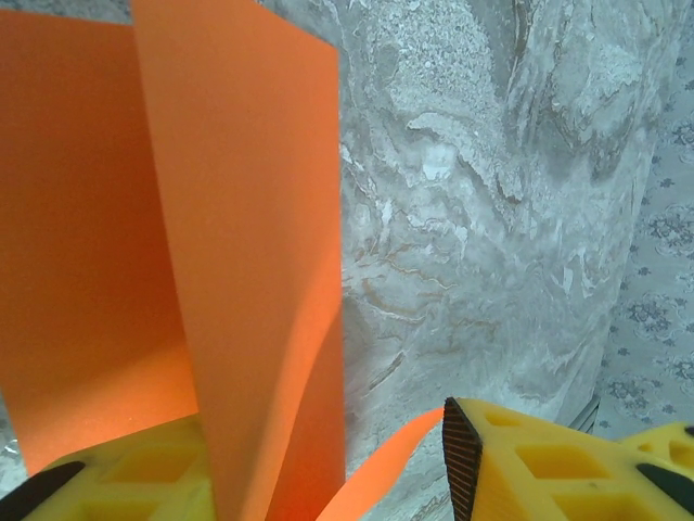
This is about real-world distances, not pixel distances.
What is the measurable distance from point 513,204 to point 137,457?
0.23 metres

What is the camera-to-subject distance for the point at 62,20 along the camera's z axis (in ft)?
0.25

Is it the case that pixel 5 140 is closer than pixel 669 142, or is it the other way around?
pixel 5 140

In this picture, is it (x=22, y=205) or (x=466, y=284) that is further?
(x=466, y=284)

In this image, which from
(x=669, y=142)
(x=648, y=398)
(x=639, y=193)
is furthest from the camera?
(x=648, y=398)

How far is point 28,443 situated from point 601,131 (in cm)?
38.3

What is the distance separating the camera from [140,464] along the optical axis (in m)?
0.07

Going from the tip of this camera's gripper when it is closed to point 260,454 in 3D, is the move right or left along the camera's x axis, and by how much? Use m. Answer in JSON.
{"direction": "left", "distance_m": 0.019}

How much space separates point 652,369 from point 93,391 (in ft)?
2.17

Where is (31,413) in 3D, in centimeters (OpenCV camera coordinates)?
(-6.7, 3.2, 8.8)

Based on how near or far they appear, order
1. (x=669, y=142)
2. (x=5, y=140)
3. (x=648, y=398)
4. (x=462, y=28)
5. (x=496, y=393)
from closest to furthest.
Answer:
1. (x=5, y=140)
2. (x=462, y=28)
3. (x=496, y=393)
4. (x=669, y=142)
5. (x=648, y=398)

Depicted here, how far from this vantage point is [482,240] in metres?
0.22

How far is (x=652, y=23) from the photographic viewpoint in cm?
36.3

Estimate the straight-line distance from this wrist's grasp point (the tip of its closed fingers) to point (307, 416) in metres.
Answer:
0.04

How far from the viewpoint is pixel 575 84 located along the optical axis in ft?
0.88

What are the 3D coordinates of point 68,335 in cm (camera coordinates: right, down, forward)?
(-5.6, 1.5, 8.4)

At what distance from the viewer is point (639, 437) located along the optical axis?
0.571 ft

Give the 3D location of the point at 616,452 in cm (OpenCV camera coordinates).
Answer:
(4.1, 3.0, 6.6)

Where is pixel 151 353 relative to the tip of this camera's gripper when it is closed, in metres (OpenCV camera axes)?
(-0.047, -0.014, 0.004)

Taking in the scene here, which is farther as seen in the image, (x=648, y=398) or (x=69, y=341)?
(x=648, y=398)

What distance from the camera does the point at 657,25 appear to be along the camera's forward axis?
376 mm

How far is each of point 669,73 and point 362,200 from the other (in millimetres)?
493

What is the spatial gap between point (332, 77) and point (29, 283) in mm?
90

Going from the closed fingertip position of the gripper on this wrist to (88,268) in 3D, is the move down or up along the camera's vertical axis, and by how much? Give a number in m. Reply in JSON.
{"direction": "up", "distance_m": 0.034}

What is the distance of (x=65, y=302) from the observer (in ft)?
0.27

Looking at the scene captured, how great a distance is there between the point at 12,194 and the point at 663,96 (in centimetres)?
58.1

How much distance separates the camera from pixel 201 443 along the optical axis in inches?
2.76
